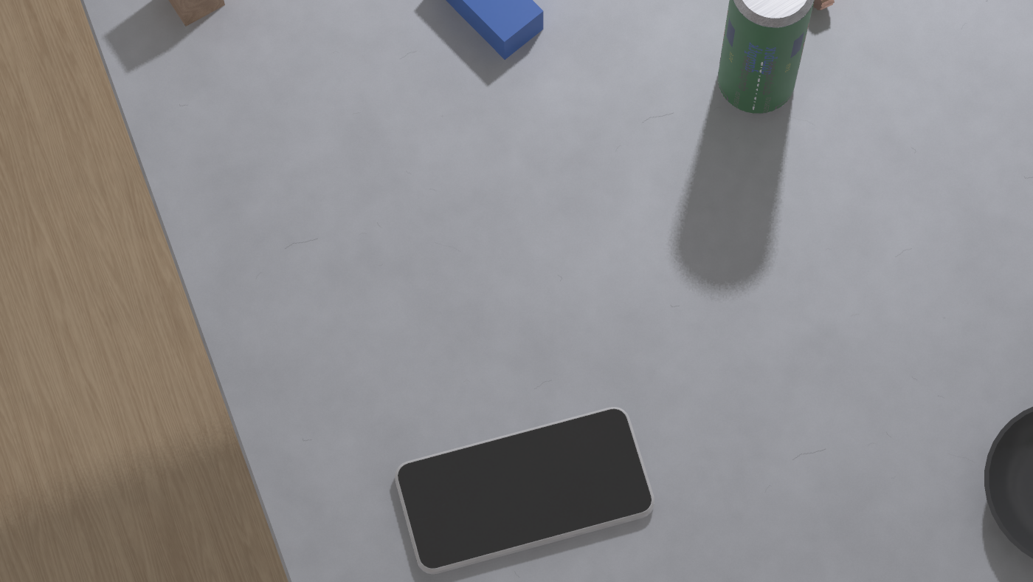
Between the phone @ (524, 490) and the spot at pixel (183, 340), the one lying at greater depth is the spot at pixel (183, 340).
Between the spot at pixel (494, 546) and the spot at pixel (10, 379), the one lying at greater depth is the spot at pixel (10, 379).
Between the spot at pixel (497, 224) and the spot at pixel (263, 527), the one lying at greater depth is the spot at pixel (263, 527).
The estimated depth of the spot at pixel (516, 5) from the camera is 1.6 m.
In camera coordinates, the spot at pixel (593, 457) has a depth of 1.5 m.
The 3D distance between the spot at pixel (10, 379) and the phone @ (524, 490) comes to 1.0 m.
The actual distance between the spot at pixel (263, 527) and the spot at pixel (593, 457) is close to 0.9 m.
